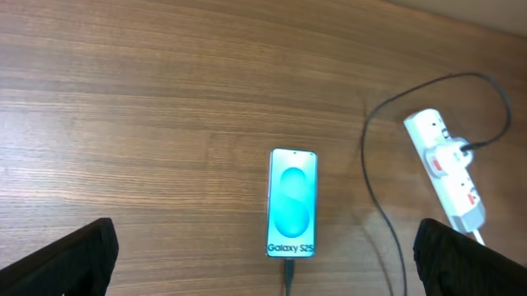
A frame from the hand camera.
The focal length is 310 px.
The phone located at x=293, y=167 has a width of 6.8 centimetres.
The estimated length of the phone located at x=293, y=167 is 14.5 centimetres.
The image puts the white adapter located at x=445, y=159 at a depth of 46.5 centimetres.
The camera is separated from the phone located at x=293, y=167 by 43.9 centimetres.
